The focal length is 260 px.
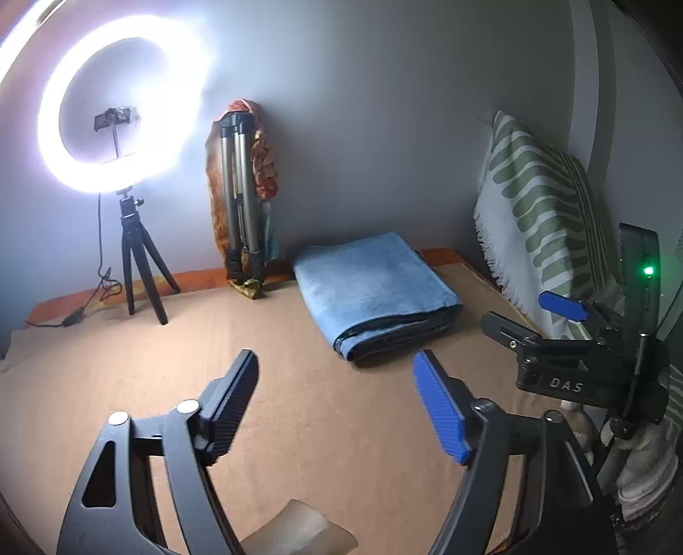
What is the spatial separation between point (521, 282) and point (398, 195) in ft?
1.087

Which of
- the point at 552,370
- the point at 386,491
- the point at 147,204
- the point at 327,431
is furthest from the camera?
the point at 147,204

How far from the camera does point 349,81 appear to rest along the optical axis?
34.8cm

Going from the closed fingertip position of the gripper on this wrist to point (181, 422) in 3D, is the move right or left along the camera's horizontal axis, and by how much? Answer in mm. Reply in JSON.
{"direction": "left", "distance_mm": 46}

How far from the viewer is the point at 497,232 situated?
50.7cm

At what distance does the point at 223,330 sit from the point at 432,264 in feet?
1.455

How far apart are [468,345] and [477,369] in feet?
0.160

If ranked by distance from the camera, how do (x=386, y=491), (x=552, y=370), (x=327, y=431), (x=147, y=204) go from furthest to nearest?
(x=147, y=204) → (x=327, y=431) → (x=386, y=491) → (x=552, y=370)

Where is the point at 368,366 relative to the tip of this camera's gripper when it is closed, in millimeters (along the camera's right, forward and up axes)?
(41, 202, -73)

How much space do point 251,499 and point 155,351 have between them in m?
0.242

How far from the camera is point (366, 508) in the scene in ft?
0.608

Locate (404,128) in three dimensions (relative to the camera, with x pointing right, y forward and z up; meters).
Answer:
(0.130, 0.428, 0.297)

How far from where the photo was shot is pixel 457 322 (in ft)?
1.355

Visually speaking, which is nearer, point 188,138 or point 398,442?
point 398,442

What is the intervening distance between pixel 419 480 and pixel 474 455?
224 millimetres

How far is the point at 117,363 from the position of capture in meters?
0.274

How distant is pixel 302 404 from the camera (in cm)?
28.3

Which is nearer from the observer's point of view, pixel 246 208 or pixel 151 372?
pixel 151 372

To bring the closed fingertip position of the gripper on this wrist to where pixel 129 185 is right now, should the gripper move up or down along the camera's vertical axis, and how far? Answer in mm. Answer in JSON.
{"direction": "up", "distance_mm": 165}

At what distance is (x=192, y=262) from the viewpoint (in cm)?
44.2

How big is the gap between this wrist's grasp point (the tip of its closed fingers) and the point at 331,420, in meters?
0.183

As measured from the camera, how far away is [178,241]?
40.9 cm

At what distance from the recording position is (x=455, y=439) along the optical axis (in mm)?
66

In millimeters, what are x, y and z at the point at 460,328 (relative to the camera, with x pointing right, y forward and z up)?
(206, 402, -73)

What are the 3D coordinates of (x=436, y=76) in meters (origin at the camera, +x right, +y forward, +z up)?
(0.193, 0.362, 0.400)

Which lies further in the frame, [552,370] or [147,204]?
[147,204]

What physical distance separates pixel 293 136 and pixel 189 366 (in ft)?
1.263
